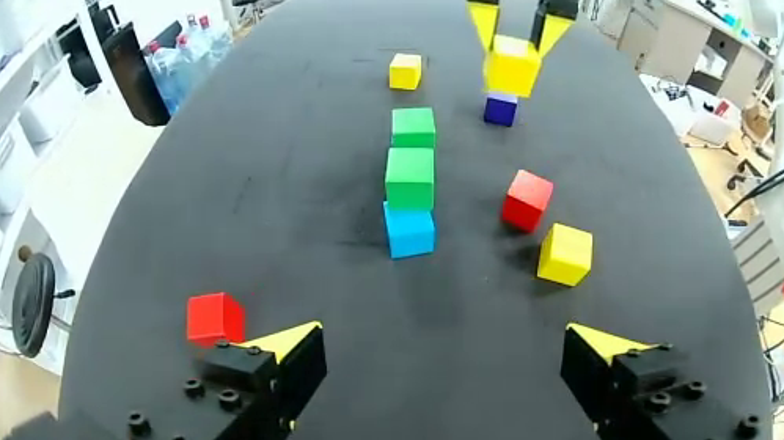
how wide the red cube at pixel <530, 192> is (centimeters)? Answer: Approx. 2.9cm
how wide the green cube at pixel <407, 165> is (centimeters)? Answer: Approx. 2.9cm
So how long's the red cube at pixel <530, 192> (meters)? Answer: Approx. 0.041m
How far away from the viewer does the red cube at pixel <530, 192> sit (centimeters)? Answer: Approx. 24.0cm
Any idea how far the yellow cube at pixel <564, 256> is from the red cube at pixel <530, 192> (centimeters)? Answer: Approx. 5.6cm
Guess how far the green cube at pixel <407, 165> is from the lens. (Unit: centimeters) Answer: Approx. 20.8cm
